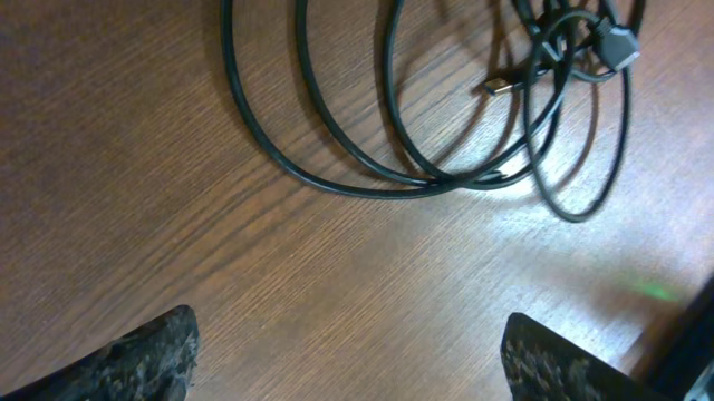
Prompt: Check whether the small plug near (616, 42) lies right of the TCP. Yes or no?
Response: yes

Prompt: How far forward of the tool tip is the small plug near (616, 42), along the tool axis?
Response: 18.8 cm

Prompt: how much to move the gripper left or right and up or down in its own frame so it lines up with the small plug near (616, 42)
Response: 17.1 cm right, then 6.2 cm up

